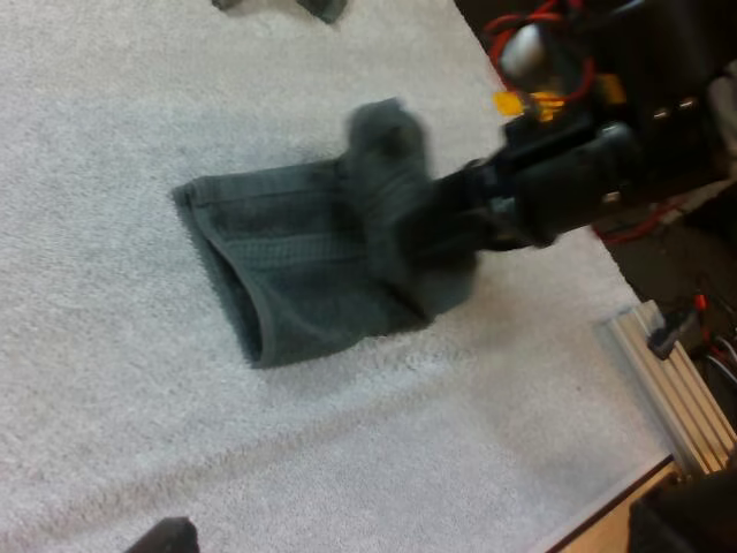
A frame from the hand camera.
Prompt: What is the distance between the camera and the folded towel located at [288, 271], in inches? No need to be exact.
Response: 17in

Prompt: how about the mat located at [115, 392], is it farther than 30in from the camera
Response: no

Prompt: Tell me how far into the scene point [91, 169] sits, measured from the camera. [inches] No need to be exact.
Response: 15in

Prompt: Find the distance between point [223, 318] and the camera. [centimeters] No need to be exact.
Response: 39cm

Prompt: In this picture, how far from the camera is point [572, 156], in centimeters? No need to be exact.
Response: 36cm

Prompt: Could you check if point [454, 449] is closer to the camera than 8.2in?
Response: no

